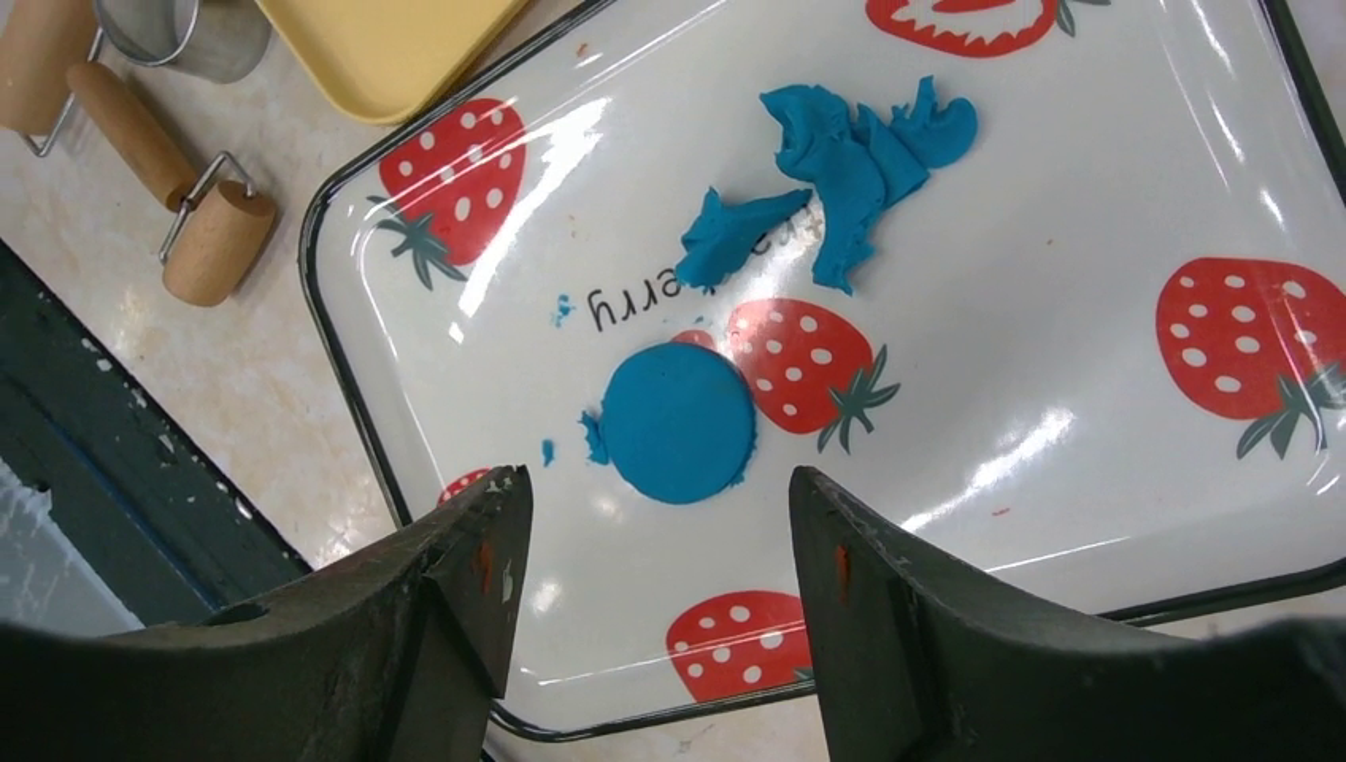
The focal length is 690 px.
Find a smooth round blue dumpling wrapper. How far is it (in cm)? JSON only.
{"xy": [680, 416], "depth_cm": 26.8}
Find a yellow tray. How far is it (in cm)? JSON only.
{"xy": [384, 51], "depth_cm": 29.5}
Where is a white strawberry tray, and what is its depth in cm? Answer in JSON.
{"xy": [1096, 305], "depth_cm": 21.7}
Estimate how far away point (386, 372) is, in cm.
31.7
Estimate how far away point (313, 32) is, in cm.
30.1
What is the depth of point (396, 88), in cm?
29.5
